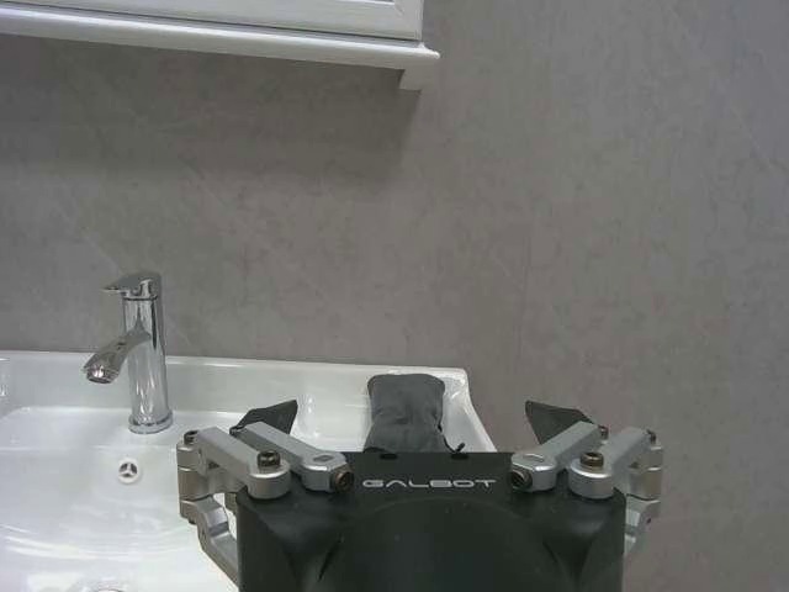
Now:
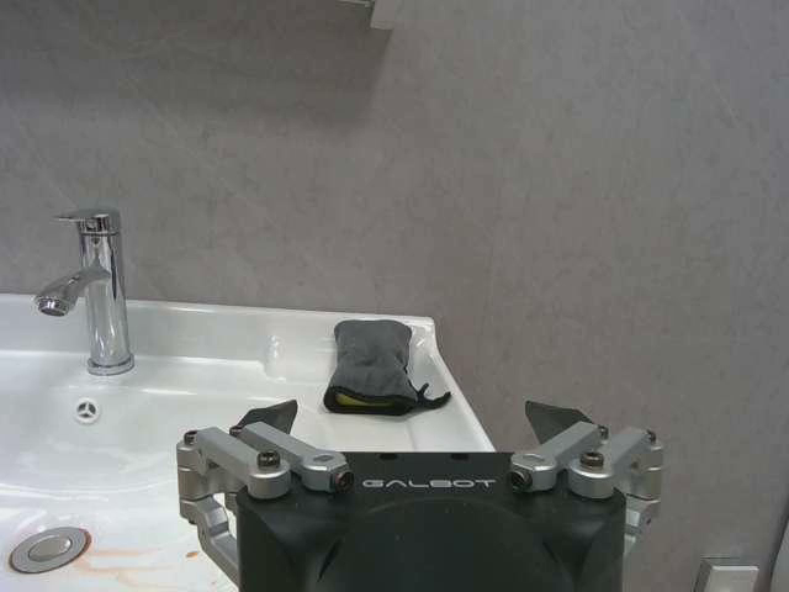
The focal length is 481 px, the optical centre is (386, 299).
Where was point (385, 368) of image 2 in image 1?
[420, 427]
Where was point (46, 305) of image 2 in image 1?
[94, 374]
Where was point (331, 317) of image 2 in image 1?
[364, 371]
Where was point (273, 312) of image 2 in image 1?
[306, 367]
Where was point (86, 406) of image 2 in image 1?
[128, 466]
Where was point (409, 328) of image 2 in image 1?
[442, 381]
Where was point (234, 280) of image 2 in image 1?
[269, 335]
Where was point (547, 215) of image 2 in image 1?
[579, 264]
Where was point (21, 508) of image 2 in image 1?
[66, 570]
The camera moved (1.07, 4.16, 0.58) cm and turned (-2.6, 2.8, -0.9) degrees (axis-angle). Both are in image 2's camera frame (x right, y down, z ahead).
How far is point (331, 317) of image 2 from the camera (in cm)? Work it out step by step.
Match in image 1: (364, 371)
Lens distortion: small
With the camera's turn undone = (364, 371) rotated by (2.6, -2.8, 0.9) degrees = (340, 348)
Disparity in y = 348 - 317 = 31 px
Pixels from centre = 348 - 299 = 49 px
Depth = (focal length · move down - pixels from centre · move ahead) / disparity = (481 · 4.16 - 49 · 0.58) / 31 = (2000.96 - 28.42) / 31 = 1972.54 / 31 = 63.6 cm
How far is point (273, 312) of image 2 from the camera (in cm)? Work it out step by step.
Match in image 1: (306, 367)
Lens distortion: small
With the camera's turn undone = (306, 367) rotated by (2.6, -2.8, 0.9) degrees = (281, 344)
Disparity in y = 344 - 312 = 32 px
Pixels from centre = 344 - 299 = 45 px
Depth = (focal length · move down - pixels from centre · move ahead) / disparity = (481 · 4.16 - 45 · 0.58) / 32 = (2000.96 - 26.1) / 32 = 1974.86 / 32 = 61.7 cm
